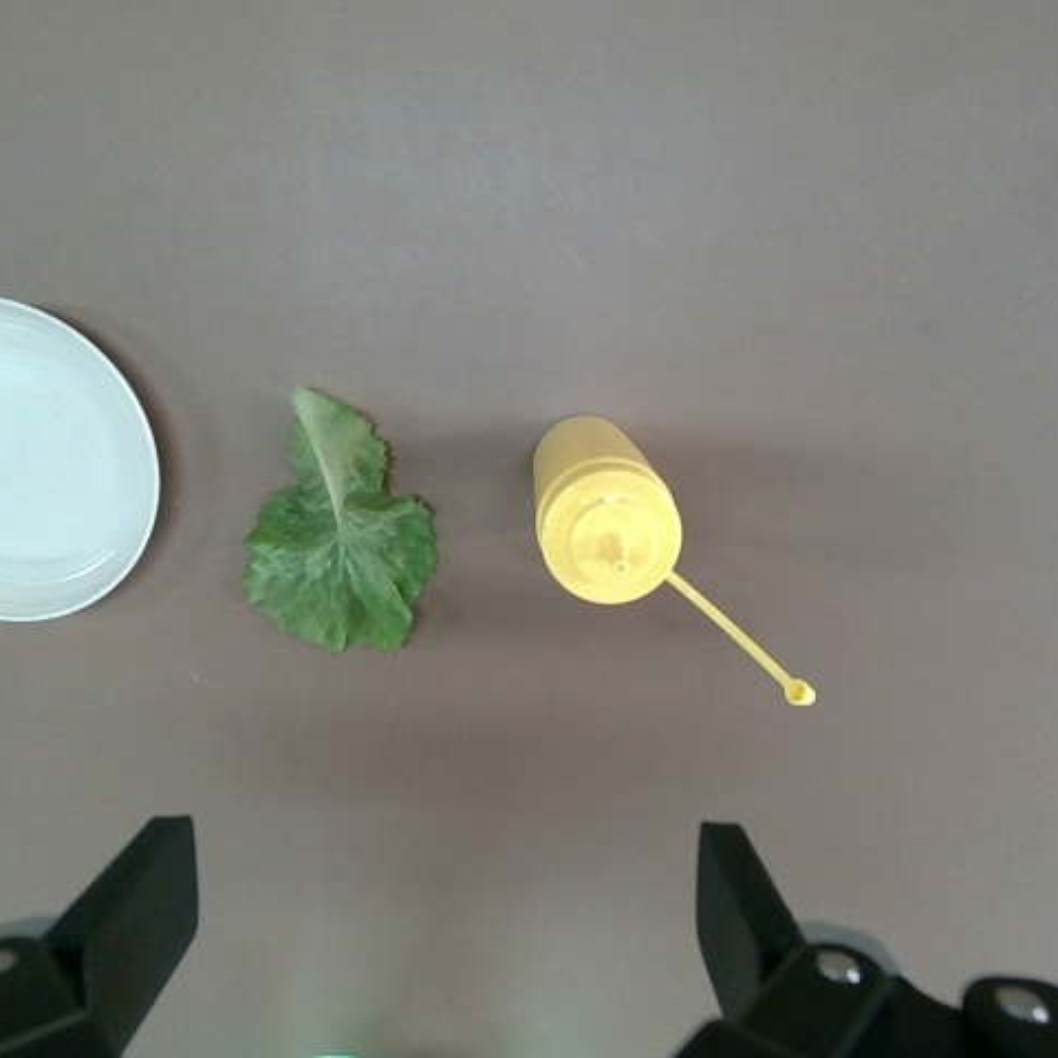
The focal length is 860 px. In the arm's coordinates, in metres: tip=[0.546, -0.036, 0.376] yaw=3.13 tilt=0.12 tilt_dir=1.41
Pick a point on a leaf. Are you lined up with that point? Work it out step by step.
Leaf: pixel (342, 560)
Where the gripper would land: (499, 484)
Gap right in the image ≈ -0.097 m
Gap up in the image ≈ -0.044 m
Image right, in the arm's axes = (cos(yaw), sin(yaw)) = (cos(3.13), sin(3.13)) = (-1.000, 0.012)
Image up, in the arm's axes = (-sin(yaw), cos(yaw)) = (-0.012, -1.000)
Move = gap right × image right + gap up × image up = -0.097 × (-1.000, 0.012) + (-0.044) × (-0.012, -1.000) = (0.098, 0.043) m
New position = tip + move = (0.546, -0.036) + (0.098, 0.043) = (0.644, 0.007) m
Length of the move = √(0.098² + 0.043²) = 0.107 m
Lined up (within 0.02 m)? 0.107 ≥ 0.02, so no
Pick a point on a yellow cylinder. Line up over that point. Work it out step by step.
Yellow cylinder: pixel (607, 516)
Where the gripper would land: (499, 484)
Gap right in the image ≈ 0.050 m
Gap up in the image ≈ 0.018 m, after correcting for the viewing angle (in raw pixels, the point is below the landing spot)
Image right, in the arm's axes = (cos(yaw), sin(yaw)) = (cos(3.13), sin(3.13)) = (-1.000, 0.012)
Image up, in the arm's axes = (-sin(yaw), cos(yaw)) = (-0.012, -1.000)
Move = gap right × image right + gap up × image up = 0.050 × (-1.000, 0.012) + 0.018 × (-0.012, -1.000) = (-0.050, -0.017) m
New position = tip + move = (0.546, -0.036) + (-0.050, -0.017) = (0.496, -0.053) m
Length of the move = √((-0.050)² + (-0.017)²) = 0.053 m
Lined up before the move (within 0.02 m)? 0.053 ≥ 0.02, so no
